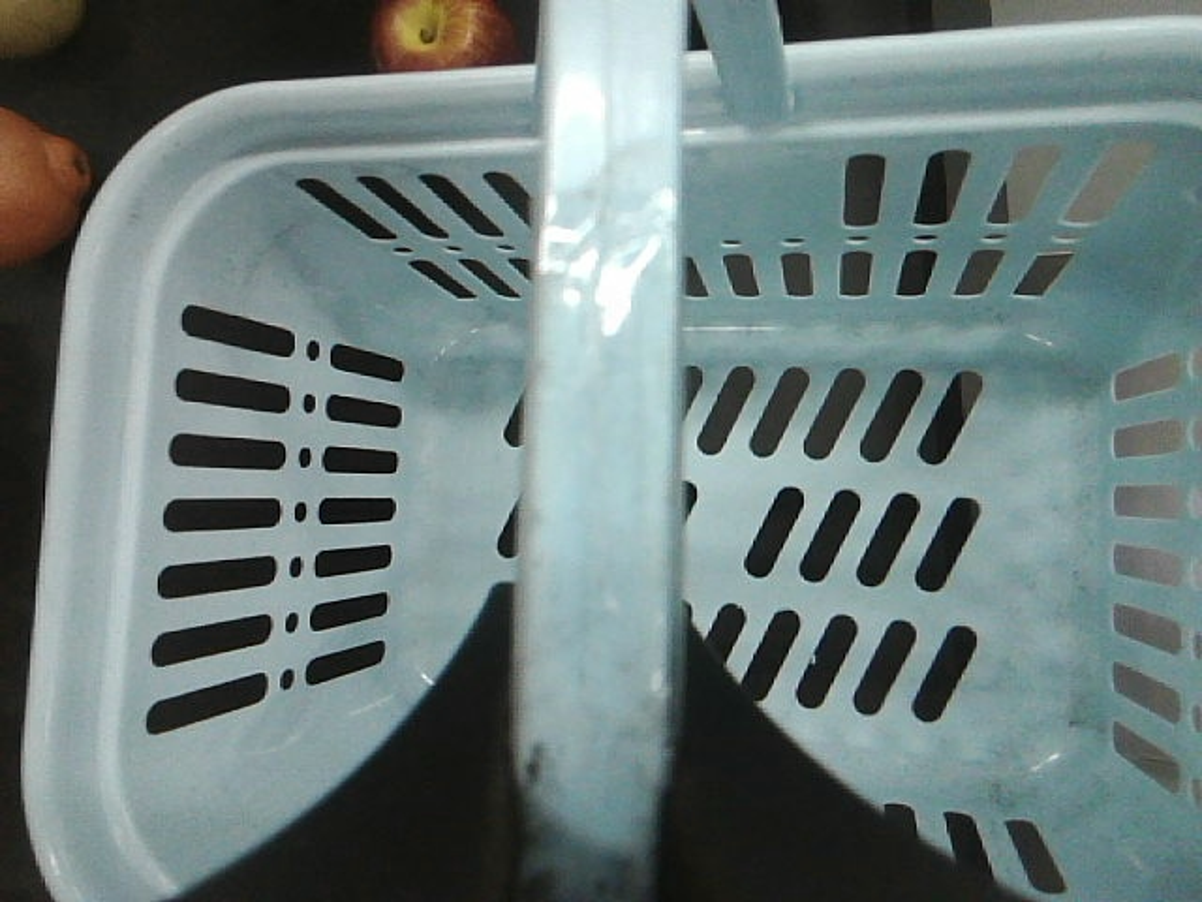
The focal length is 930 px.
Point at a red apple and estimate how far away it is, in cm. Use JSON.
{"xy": [419, 36], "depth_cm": 46.8}
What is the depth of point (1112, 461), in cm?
28.7
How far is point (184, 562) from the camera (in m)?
0.25
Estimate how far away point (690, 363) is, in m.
0.34
